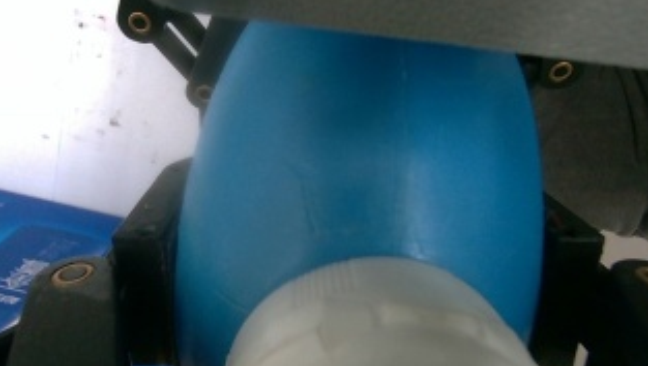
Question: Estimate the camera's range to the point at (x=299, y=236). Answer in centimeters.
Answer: 6.7 cm

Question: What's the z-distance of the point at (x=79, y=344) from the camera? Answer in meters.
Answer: 0.057 m

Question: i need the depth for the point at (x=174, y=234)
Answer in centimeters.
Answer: 8.0 cm

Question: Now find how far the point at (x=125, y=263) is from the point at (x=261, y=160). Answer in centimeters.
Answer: 3.0 cm

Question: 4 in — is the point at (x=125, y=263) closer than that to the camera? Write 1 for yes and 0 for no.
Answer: 1

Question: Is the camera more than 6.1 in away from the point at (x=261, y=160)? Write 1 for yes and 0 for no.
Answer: 0

